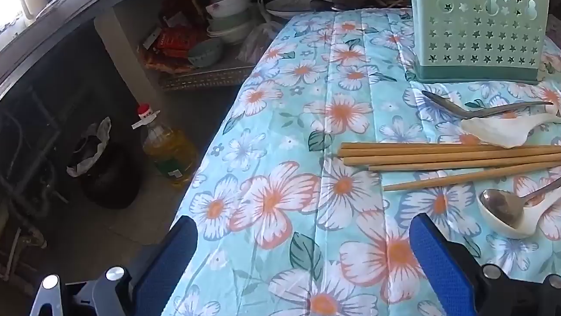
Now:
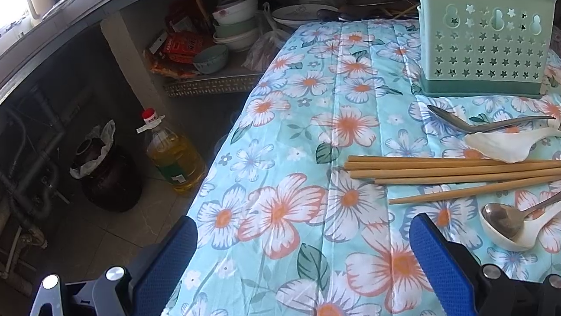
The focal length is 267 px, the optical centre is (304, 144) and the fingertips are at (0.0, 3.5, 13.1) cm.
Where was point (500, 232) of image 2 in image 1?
[500, 218]
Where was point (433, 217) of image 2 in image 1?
[430, 205]
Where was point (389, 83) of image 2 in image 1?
[383, 71]
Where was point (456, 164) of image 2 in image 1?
[452, 150]
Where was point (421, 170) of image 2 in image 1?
[417, 156]
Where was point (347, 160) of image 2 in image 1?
[340, 147]
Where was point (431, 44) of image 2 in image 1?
[425, 30]
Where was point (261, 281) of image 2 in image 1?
[253, 272]
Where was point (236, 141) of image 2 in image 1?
[228, 131]
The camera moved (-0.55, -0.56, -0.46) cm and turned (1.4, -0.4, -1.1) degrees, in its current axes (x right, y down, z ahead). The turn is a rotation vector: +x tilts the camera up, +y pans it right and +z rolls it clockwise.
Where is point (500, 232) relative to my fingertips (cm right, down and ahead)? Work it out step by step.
Match in image 1: (500, 218)
Lens distortion: too large to triangulate
Estimated depth ≈ 15.2 cm
Right of the camera ≈ 14.7 cm
Down from the camera ≈ 6.6 cm
Offset = (right, down, depth) - fingertips = (14.7, 6.6, 15.2) - (0.0, 3.5, 13.1) = (14.7, 3.1, 2.1) cm
Would the fingertips close on that exact spot? no
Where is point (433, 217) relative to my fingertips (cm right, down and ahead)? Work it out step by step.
Match in image 1: (430, 205)
Lens distortion: too large to triangulate
Estimated depth ≈ 18.9 cm
Right of the camera ≈ 10.3 cm
Down from the camera ≈ 5.8 cm
Offset = (right, down, depth) - fingertips = (10.3, 5.8, 18.9) - (0.0, 3.5, 13.1) = (10.3, 2.3, 5.8) cm
Would the fingertips close on that exact spot? no
